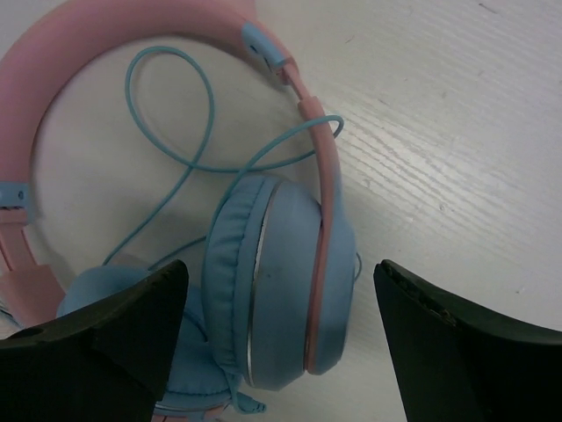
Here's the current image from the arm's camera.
How far is pixel column 302, row 261 to the headband near column 106, row 26?
Answer:
14.7 cm
How far is pixel column 217, row 82 to pixel column 454, row 291?
Answer:
16.8 cm
How far is pixel column 428, row 104 to pixel column 83, row 296?
Answer:
18.0 cm
How far is pixel column 325, row 160 to pixel column 222, row 214?
Answer:
5.3 cm
Which is the far one, pixel column 325, row 160 or pixel column 222, row 214?
Answer:
pixel column 325, row 160
Is pixel column 454, row 291 nearer the camera than pixel column 83, row 296 is? Yes or no?
Answer:
no
How much distance separates the camera from the headband near column 106, row 26?
Answer:
16.5 cm
Pick the nearer of pixel column 302, row 261 and pixel column 428, row 104.
Answer:
pixel column 302, row 261
